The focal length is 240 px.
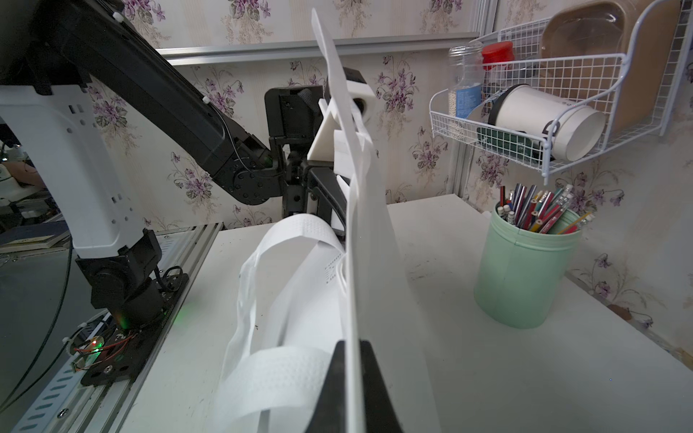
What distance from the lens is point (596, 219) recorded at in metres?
0.435

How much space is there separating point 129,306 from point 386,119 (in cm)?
65.8

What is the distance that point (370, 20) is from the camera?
56.9 cm

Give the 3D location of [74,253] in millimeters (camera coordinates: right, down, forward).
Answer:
(-367, 48, 324)

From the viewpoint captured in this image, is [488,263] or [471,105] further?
[471,105]

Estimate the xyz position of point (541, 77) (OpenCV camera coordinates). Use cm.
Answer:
(30.2, -20.2, 38.0)

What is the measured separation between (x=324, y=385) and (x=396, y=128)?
0.695 m

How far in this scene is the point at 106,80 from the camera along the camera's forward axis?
24.0cm

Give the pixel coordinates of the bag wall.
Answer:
(371, 262)

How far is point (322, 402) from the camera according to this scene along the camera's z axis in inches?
2.56

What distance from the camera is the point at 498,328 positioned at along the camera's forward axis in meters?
0.370

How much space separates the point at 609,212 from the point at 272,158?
555mm

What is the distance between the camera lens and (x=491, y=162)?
664mm

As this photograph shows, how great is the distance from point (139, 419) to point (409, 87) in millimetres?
778

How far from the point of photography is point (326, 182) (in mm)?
218

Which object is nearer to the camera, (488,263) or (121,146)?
(488,263)

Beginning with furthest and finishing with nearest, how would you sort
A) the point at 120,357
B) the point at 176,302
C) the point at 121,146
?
the point at 121,146
the point at 176,302
the point at 120,357

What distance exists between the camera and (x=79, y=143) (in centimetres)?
27.9
